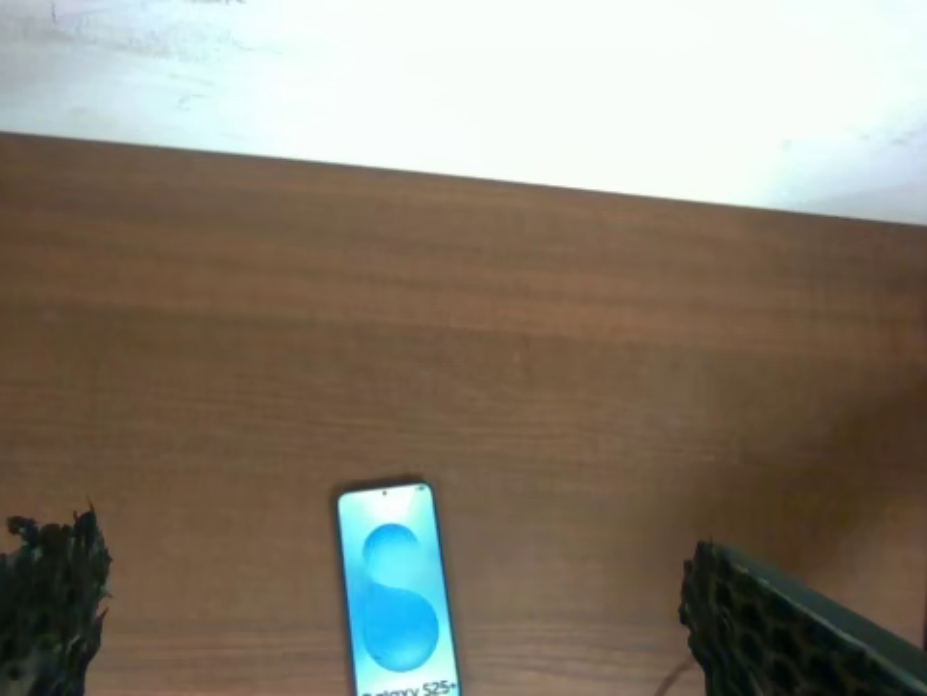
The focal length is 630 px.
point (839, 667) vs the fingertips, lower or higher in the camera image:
Lower
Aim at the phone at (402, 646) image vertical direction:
Down
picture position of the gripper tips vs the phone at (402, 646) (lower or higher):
Higher
